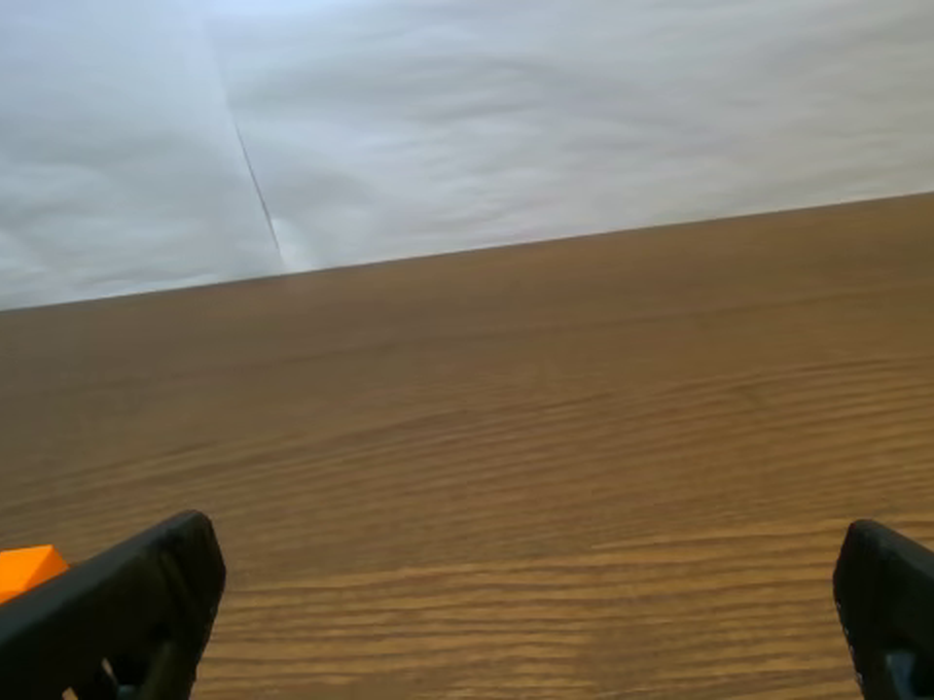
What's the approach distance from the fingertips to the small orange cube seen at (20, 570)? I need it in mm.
around 143 millimeters
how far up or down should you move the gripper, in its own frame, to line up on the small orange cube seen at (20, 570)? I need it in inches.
6.4 inches down
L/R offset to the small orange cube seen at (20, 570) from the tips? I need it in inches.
9.8 inches to the left
